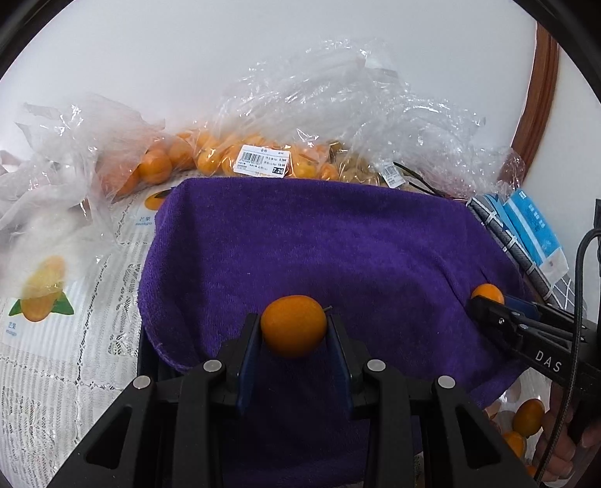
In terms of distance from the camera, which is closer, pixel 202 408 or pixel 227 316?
pixel 202 408

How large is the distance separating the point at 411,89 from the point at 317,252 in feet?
1.14

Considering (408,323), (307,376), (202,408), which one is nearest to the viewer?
(202,408)

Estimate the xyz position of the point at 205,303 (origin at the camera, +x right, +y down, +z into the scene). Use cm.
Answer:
(-5.9, 3.6, 13.6)

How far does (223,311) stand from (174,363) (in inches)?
2.06

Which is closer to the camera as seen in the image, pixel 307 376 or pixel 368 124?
pixel 307 376

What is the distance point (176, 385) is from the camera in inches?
2.55

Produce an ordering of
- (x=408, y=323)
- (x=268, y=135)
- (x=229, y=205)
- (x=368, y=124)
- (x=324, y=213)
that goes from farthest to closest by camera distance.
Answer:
(x=368, y=124)
(x=268, y=135)
(x=324, y=213)
(x=229, y=205)
(x=408, y=323)

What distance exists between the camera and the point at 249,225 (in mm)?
187

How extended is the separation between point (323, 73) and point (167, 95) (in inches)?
8.50

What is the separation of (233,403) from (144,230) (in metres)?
0.17

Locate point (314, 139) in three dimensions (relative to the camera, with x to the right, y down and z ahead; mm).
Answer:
(17, -129, 276)

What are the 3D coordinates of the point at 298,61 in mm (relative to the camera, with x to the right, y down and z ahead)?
(-1, -250, 257)

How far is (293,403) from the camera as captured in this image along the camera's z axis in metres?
0.10

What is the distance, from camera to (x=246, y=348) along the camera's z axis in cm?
8.6

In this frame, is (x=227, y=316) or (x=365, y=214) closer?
(x=227, y=316)

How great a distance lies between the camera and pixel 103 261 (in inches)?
5.66

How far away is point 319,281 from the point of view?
0.546 ft

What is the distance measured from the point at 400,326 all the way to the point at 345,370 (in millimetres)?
94

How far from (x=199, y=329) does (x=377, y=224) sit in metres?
0.18

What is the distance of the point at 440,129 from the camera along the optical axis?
0.33m

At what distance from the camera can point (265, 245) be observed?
182mm

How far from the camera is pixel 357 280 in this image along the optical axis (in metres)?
0.17
